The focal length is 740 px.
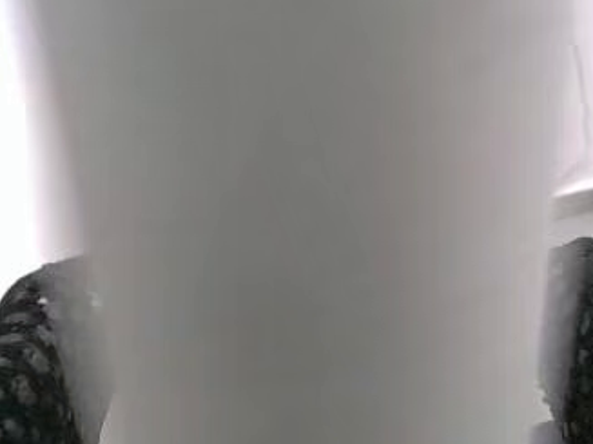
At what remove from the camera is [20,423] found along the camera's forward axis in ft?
0.215

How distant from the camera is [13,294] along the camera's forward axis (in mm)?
74

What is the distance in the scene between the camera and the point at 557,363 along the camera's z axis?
0.263ft

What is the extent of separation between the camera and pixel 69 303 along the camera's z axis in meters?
0.071

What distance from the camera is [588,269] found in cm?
7.3
